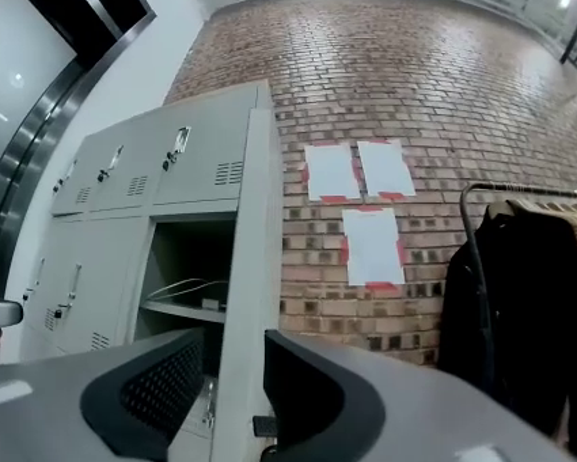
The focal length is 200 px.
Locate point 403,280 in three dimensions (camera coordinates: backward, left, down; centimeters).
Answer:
(-75.5, -44.3, 18.4)

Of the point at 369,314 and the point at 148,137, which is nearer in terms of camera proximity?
the point at 148,137

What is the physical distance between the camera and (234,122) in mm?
527

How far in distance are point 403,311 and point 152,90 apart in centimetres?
206.8

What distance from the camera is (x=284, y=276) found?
2.557 ft

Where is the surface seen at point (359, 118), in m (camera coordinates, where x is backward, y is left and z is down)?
(-1.051, -0.406, -0.601)

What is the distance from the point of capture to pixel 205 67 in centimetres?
146.0

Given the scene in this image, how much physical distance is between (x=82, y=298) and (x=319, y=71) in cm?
177.3

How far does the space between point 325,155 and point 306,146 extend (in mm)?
111

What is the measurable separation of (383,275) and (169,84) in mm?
2129

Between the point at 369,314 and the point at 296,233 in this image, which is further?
the point at 296,233

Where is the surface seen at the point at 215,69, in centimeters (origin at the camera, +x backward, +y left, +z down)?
(-141.3, 56.2, -140.6)

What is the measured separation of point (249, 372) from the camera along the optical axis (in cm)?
30.0

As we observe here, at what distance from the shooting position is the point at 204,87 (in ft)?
4.332

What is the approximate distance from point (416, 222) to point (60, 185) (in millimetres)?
1547

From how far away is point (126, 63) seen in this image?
2.804ft

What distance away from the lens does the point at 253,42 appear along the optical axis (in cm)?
153.4

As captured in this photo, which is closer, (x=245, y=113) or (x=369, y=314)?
(x=245, y=113)

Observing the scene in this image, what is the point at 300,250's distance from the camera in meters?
0.813

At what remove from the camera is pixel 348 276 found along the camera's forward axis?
0.770 metres

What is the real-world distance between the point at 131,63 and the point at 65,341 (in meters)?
1.680
